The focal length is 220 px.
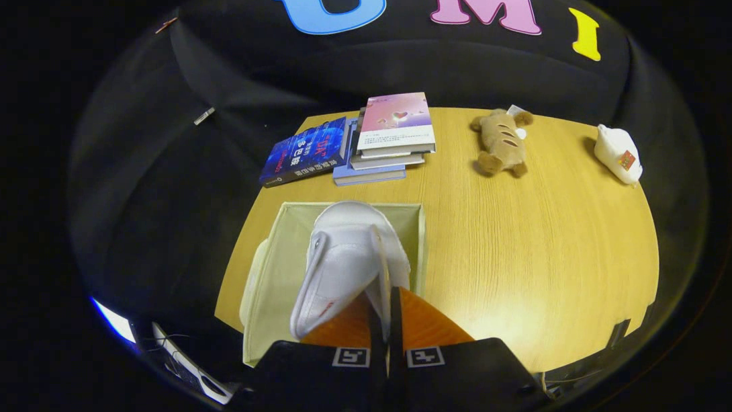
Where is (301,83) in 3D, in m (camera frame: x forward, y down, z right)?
(0.668, -0.508, -0.252)

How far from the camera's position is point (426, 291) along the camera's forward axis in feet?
1.110

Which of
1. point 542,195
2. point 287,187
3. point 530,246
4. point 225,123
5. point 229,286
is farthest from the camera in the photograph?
point 225,123

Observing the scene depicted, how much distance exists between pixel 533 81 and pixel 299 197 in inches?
32.78

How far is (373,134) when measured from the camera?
0.453 m

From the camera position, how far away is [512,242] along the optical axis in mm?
335

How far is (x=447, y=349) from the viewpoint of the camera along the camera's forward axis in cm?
6.5

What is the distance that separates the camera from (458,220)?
0.395 metres

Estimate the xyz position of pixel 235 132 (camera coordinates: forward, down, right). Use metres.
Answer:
(0.806, -0.367, -0.592)

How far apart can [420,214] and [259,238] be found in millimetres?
422

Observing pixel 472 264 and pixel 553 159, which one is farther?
pixel 553 159

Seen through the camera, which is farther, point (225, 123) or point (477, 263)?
point (225, 123)

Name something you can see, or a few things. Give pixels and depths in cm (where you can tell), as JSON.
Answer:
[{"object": "dark blue book", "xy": [303, 152], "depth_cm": 54.0}, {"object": "white shoe", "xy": [346, 255]}, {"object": "brown plush toy", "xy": [502, 141], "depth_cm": 39.3}, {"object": "wooden table", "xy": [524, 248], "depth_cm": 32.0}, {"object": "open storage box", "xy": [268, 268], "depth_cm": 26.7}, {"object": "white plush toy", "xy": [618, 152]}]

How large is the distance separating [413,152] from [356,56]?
1.467 feet

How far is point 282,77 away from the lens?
0.643 metres

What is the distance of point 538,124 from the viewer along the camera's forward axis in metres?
0.477

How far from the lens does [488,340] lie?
0.064 meters

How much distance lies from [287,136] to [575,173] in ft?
3.590
